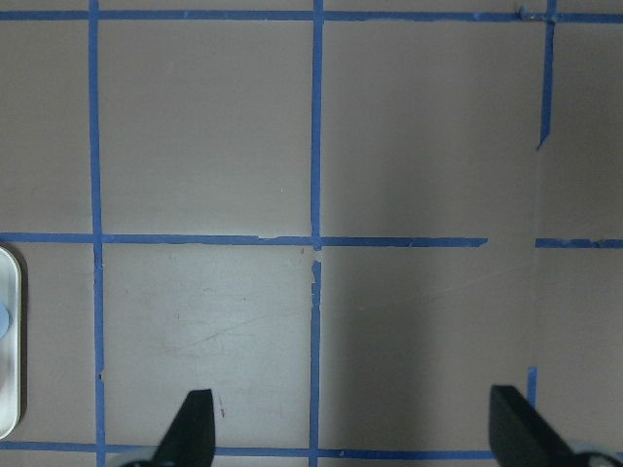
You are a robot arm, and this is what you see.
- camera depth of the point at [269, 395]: 19.7 inches.
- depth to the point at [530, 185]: 19.0 inches.
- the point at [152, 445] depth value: 20.0 inches.
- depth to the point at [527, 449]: 4.7 inches.
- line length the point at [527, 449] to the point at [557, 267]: 16.7 inches.
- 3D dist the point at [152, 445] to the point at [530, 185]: 19.9 inches.
